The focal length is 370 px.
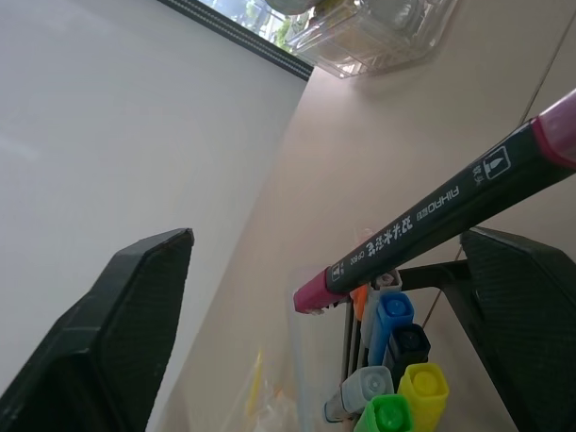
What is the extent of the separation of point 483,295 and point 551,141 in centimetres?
4.3

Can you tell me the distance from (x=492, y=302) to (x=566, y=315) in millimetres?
23

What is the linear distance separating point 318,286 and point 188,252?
0.064 m

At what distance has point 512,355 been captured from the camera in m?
0.077

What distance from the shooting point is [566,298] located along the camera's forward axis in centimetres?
6.4

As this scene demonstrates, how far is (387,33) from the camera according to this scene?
0.282 metres

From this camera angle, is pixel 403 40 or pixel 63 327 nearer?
pixel 63 327

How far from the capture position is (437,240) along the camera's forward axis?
9.0 cm

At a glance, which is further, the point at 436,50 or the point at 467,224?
the point at 436,50

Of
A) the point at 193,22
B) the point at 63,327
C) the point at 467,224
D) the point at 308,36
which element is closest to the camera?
the point at 63,327

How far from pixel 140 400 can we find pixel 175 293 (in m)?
0.024

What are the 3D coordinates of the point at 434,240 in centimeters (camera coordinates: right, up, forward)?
(3.5, -0.6, 9.0)

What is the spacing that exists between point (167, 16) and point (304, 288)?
652 mm

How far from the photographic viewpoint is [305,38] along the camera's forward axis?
0.354 meters

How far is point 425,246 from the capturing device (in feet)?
0.309

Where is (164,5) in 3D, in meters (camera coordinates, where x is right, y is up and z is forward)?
(-0.216, 0.369, 0.643)

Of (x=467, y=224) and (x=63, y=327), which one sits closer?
(x=63, y=327)

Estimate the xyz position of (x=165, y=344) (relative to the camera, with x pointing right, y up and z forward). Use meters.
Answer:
(-0.026, -0.027, 0.078)

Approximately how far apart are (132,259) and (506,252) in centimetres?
8.1

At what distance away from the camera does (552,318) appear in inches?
2.62

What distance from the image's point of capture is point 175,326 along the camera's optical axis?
8.5cm

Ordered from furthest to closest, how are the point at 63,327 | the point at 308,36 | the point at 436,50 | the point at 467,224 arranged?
the point at 308,36, the point at 436,50, the point at 467,224, the point at 63,327

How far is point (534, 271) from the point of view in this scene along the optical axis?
72 millimetres
